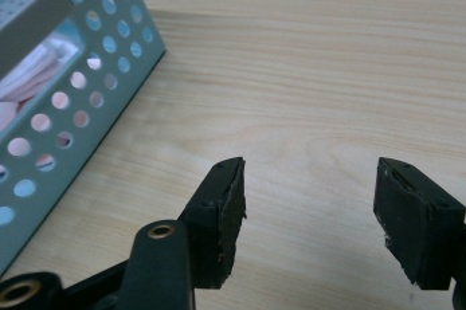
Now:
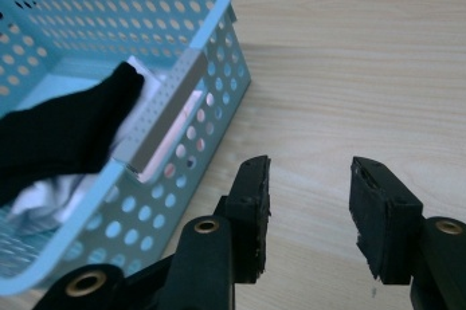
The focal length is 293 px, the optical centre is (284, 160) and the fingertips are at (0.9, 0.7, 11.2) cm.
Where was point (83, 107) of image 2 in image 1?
out of view
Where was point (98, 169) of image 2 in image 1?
out of view
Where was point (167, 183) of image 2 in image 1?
[15, 163]
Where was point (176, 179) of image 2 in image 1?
[34, 159]
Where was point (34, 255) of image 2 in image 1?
out of view
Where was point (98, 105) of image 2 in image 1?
out of view
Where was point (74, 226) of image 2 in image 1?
out of view
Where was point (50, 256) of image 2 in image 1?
out of view
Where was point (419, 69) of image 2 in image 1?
[356, 43]
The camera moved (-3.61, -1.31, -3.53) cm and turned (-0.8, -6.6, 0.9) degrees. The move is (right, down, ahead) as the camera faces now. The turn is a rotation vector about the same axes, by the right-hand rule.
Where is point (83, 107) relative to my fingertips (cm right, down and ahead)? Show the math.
Same point in image 1: out of view, so can't triangulate
Depth ≈ 23.4 cm
Right of the camera ≈ -16.2 cm
Down from the camera ≈ -4.3 cm
From the fingertips = (right, down, depth) - fingertips = (-16.2, -4.3, 23.4) - (0.9, 0.7, 11.2) = (-17.1, -5.0, 12.2) cm
Would closing now pinch that exact spot? no
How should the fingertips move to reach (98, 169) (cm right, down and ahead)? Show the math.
Same point in image 1: out of view, so can't triangulate
Depth ≈ 21.9 cm
Right of the camera = (x - centre x) * depth / focal length = (98 - 284) * 21.9 / 293 = -13.9 cm
Down from the camera = (y - centre y) * depth / focal length = (169 - 160) * 21.9 / 293 = 0.7 cm
From the fingertips = (right, down, depth) - fingertips = (-13.9, 0.7, 21.9) - (0.9, 0.7, 11.2) = (-14.8, 0.0, 10.7) cm
Would closing now pinch that exact spot? no
